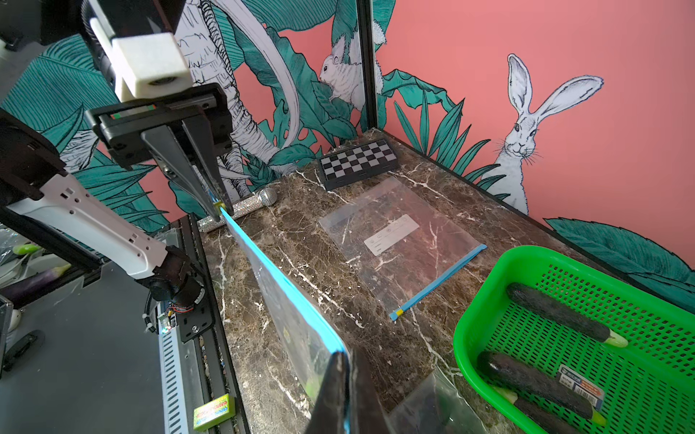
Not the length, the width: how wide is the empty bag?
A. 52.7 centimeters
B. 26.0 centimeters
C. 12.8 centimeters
B
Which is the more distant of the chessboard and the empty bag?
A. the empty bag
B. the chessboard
B
